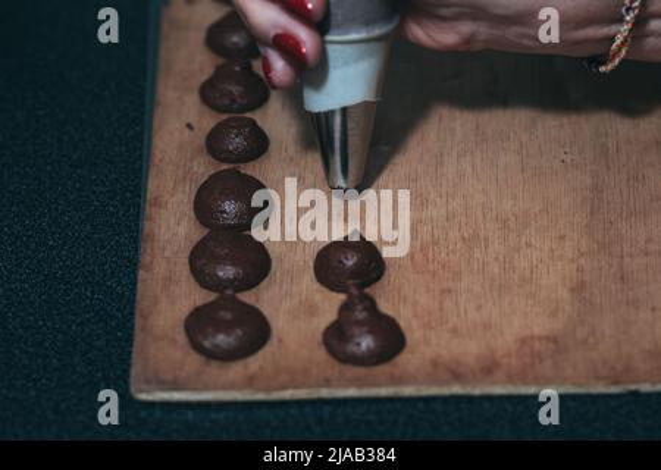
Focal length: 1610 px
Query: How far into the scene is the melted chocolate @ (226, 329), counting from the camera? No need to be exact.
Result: Relative to the camera, the melted chocolate @ (226, 329) sits at a depth of 55 cm.
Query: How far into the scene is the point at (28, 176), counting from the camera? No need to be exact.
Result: Relative to the camera, the point at (28, 176) sits at a depth of 64 cm.
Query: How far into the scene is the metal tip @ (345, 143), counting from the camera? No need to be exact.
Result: Relative to the camera, the metal tip @ (345, 143) sits at a depth of 59 cm.
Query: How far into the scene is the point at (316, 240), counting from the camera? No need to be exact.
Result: Relative to the camera, the point at (316, 240) sits at a depth of 59 cm.
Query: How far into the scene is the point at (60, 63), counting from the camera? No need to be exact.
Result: Relative to the camera, the point at (60, 63) sits at a depth of 71 cm.
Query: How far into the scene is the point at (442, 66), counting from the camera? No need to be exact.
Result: Relative to the camera, the point at (442, 66) sits at a depth of 68 cm.
